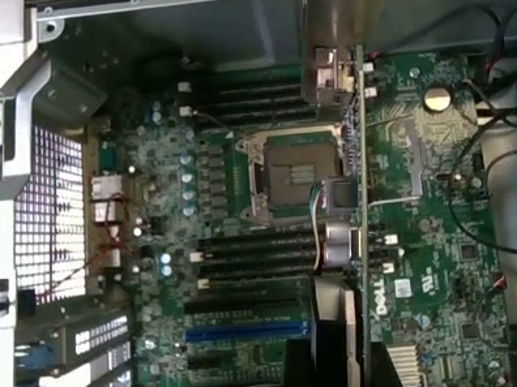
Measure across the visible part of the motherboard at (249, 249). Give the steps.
Actual size ≈ 29.2 cm
Endpoints: (119, 260), (490, 229)
Size in the image = √((490 − 119)² + (260 − 229)²) = 372 px
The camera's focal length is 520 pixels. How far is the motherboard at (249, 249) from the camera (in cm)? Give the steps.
Depth = focal length × actual size ÷ size in the image = 520 × 29.2 ÷ 372 = 40.8 cm
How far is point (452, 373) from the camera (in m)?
0.379
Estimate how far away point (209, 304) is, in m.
0.398
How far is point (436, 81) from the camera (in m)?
0.418
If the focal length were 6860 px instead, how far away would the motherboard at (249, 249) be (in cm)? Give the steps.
Depth = focal length × actual size ÷ size in the image = 6860 × 29.2 ÷ 372 = 538.5 cm
